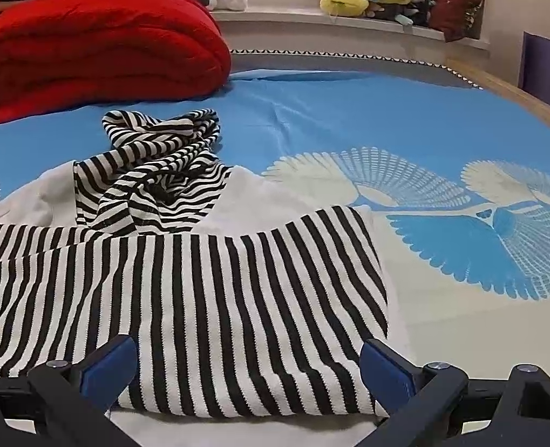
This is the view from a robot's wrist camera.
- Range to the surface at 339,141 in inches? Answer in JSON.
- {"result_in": 24.6}
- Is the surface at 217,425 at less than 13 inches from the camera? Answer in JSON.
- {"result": true}
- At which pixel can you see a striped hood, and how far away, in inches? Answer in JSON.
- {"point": [155, 167], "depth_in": 17.7}
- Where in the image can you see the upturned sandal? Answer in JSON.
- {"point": null}
